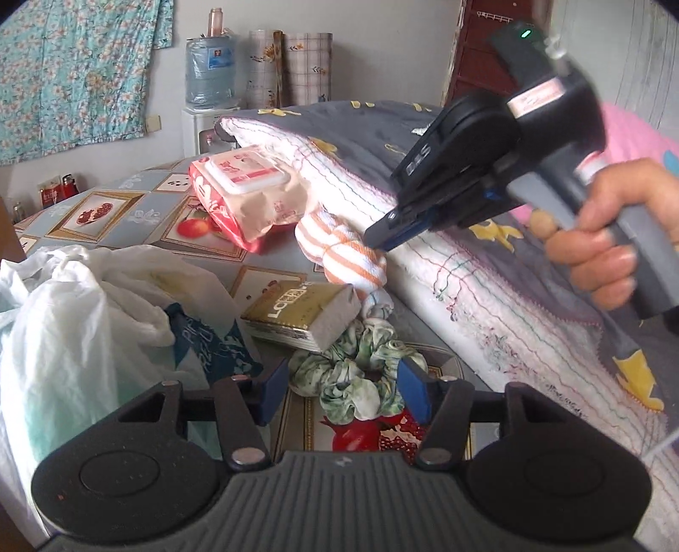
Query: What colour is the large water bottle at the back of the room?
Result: Translucent blue
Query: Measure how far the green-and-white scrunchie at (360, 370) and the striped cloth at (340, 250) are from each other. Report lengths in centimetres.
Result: 9.6 cm or so.
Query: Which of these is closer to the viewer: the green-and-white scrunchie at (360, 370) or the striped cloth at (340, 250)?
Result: Should be the green-and-white scrunchie.
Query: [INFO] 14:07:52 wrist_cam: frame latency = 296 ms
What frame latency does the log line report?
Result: The reported frame latency is 296 ms.
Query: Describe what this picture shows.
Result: A gripper reaches towards a plastic bag, a small box, a scrunchie and a knotted striped item on a patterned surface, while a hand holds another device beside some bedding.
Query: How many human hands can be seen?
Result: There is one human hand in view.
